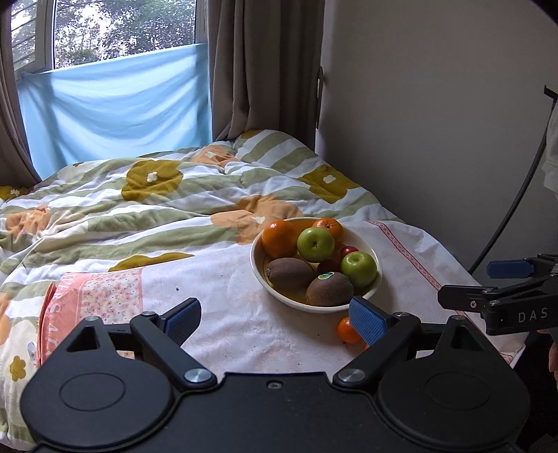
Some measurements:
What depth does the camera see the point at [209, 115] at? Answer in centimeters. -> Approximately 133.7 centimeters.
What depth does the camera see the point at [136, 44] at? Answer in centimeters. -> Approximately 95.0 centimeters.
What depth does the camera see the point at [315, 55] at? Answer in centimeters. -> Approximately 116.7 centimeters.
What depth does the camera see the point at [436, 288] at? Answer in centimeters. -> Approximately 38.6 centimeters.
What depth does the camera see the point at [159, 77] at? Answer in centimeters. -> Approximately 112.9 centimeters.
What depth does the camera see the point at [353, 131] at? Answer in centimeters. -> Approximately 119.4 centimeters.
